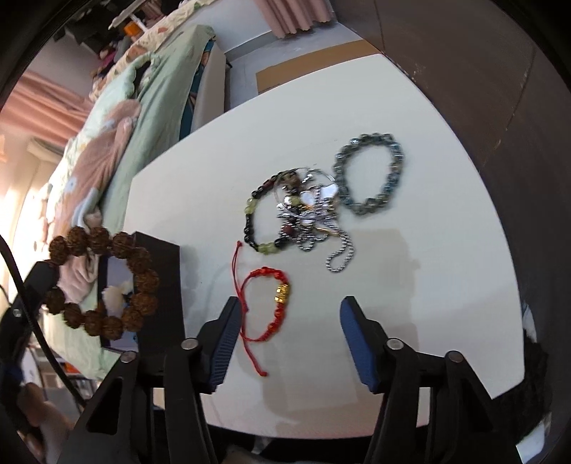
* **the spot at (x=171, y=204) camera range:** 24.3 centimetres
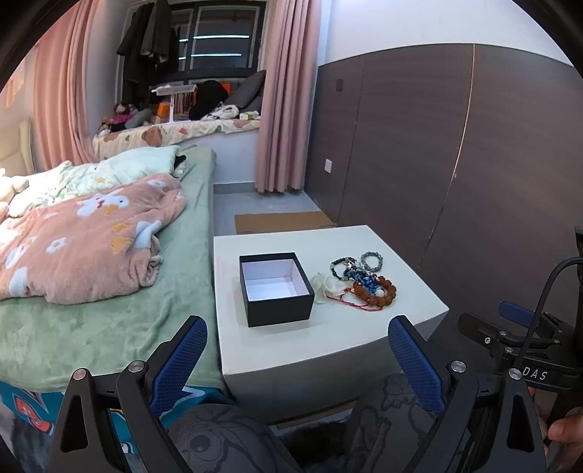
* **the spot at (x=180, y=369) camera range:** 7.9 centimetres
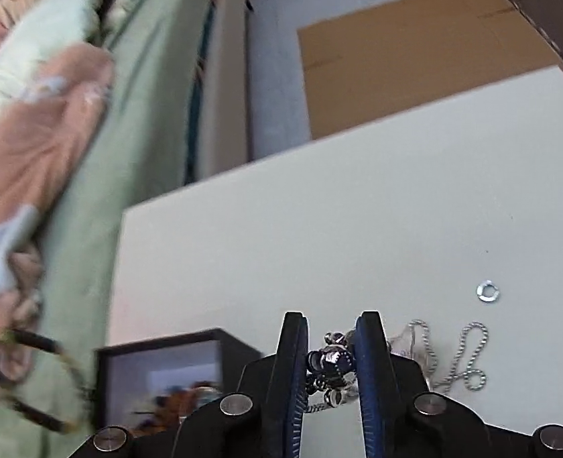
* **the spot at (x=429, y=355) camera range:** 22.8 centimetres
